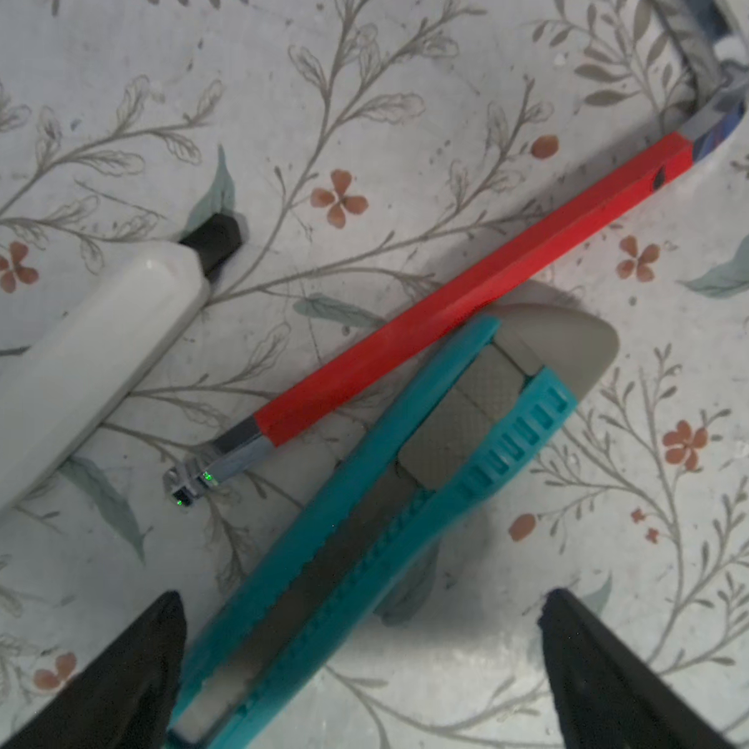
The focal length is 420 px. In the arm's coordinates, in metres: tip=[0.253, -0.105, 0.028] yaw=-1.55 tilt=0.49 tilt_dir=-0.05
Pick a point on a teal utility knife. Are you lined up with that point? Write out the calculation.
Teal utility knife: at (485, 404)
Spot straight below the gripper: (358, 594)
Offset right in the image ≈ 0.030 m
Offset up in the image ≈ 0.044 m
Image right, in the arm's axes = (cos(yaw), sin(yaw)) = (cos(-1.55), sin(-1.55)) = (0.021, -1.000)
Image up, in the arm's axes = (-sin(yaw), cos(yaw)) = (1.000, 0.021)
Move = offset right × image right + offset up × image up = 0.030 × (0.021, -1.000) + 0.044 × (1.000, 0.021) = (0.045, -0.029) m
Goal = tip + move = (0.253, -0.105) + (0.045, -0.029) = (0.298, -0.134) m
Distance to move = √(0.045² + (-0.029)²) = 0.054 m
Lined up (within 0.02 m)? 0.054 ≥ 0.02, so no
